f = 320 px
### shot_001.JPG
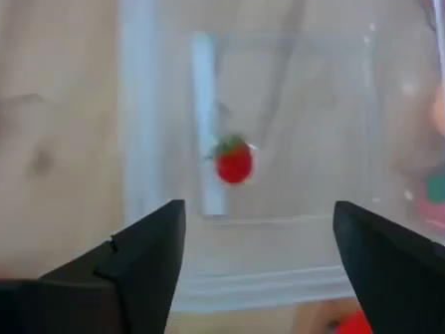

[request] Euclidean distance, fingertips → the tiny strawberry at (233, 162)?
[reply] Roughly 77 mm.
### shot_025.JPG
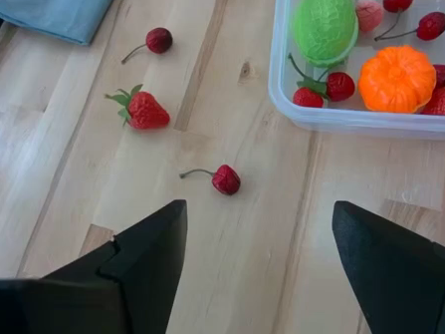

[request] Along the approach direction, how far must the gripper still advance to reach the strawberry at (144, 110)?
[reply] Roughly 167 mm.
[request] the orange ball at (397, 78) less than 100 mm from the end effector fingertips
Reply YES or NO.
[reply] NO.
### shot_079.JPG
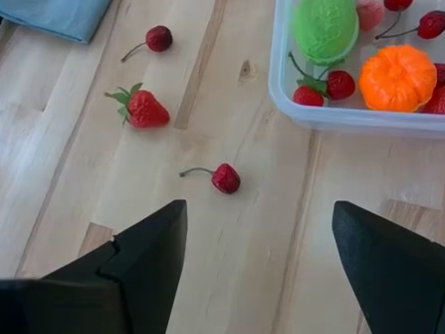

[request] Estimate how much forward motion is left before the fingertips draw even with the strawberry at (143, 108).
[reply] Roughly 167 mm.
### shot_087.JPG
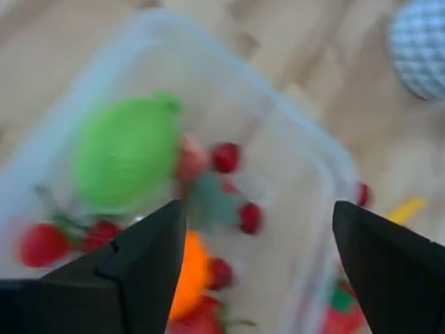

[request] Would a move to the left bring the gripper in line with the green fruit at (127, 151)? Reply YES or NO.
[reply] YES.
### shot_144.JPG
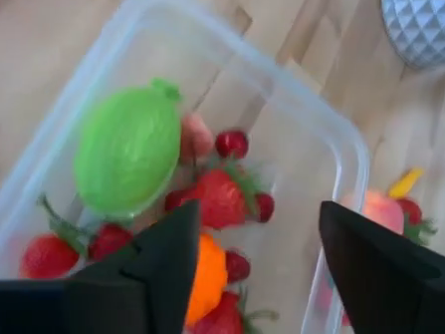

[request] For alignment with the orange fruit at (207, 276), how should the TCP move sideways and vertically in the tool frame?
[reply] Left by 23 mm; down by 61 mm.
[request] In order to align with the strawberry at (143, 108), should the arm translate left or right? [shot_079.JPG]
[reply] Left.
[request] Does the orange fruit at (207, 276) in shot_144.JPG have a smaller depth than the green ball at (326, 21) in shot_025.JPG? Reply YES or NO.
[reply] YES.
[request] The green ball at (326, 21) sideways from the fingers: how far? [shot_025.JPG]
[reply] Right by 60 mm.
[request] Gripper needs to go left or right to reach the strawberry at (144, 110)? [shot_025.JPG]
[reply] Left.
